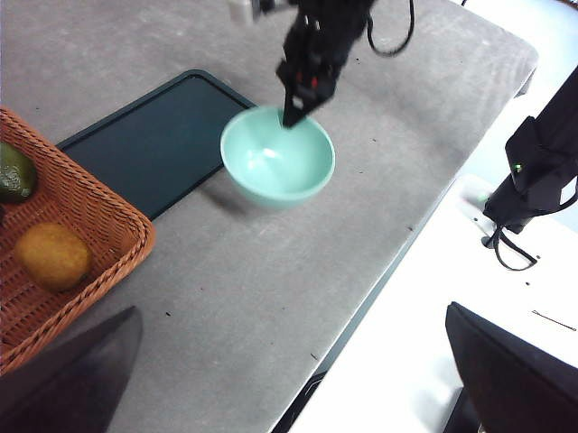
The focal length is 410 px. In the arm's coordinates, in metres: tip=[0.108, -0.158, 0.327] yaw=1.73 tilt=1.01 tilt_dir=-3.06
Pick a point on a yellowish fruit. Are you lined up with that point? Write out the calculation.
Yellowish fruit: pixel (52, 256)
Going straight down, the gripper lands: below the image
Error right in the image ≈ -0.199 m
Error up in the image ≈ 0.153 m
Image right, in the arm's axes = (cos(yaw), sin(yaw)) = (cos(1.73), sin(1.73)) = (-0.159, 0.987)
Image up, in the arm's axes = (-sin(yaw), cos(yaw)) = (-0.987, -0.159)
Move = error right * image right + error up * image up = -0.199 * (-0.159, 0.987) + 0.153 * (-0.987, -0.159) = (-0.119, -0.221) m
Target = tip + move = (0.108, -0.158) + (-0.119, -0.221) = (-0.011, -0.379) m
Length of the move = sqrt((-0.119)^2 + (-0.221)^2) = 0.251 m
Lined up (within 0.02 m)? 0.251 >= 0.02, so no
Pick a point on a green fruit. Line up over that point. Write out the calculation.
Green fruit: pixel (15, 172)
Going straight down, the gripper lands: below the image
Error right in the image ≈ -0.266 m
Error up in the image ≈ 0.246 m
Image right, in the arm's axes = (cos(yaw), sin(yaw)) = (cos(1.73), sin(1.73)) = (-0.159, 0.987)
Image up, in the arm's axes = (-sin(yaw), cos(yaw)) = (-0.987, -0.159)
Move = error right * image right + error up * image up = -0.266 * (-0.159, 0.987) + 0.246 * (-0.987, -0.159) = (-0.201, -0.302) m
Target = tip + move = (0.108, -0.158) + (-0.201, -0.302) = (-0.093, -0.460) m
Length of the move = sqrt((-0.201)^2 + (-0.302)^2) = 0.363 m
Lined up before the move (within 0.02 m)? 0.363 >= 0.02, so no
